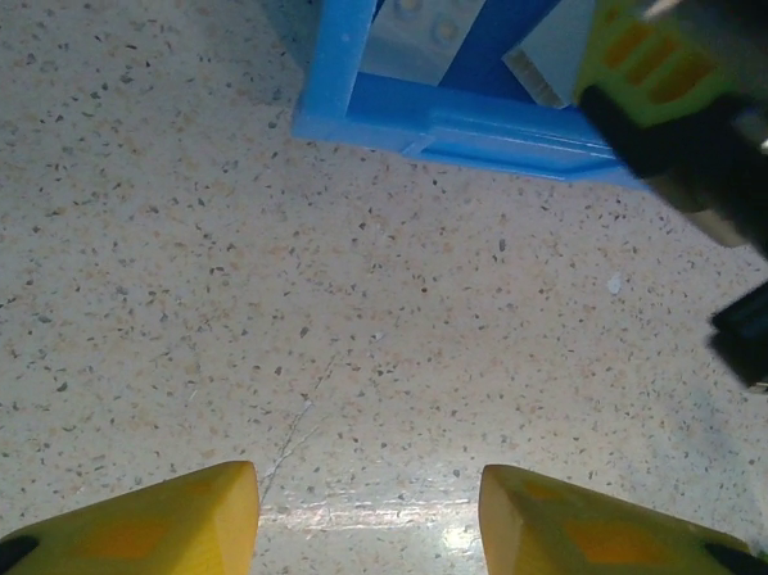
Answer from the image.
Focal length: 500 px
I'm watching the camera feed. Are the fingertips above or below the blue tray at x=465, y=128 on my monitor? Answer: below
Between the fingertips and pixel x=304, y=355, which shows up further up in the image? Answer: pixel x=304, y=355
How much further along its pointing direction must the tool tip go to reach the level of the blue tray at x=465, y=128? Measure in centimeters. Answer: 9.5 centimeters
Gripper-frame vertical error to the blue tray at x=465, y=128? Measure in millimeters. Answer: 52 millimeters up
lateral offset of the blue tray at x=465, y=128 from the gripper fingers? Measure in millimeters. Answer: 29 millimeters right
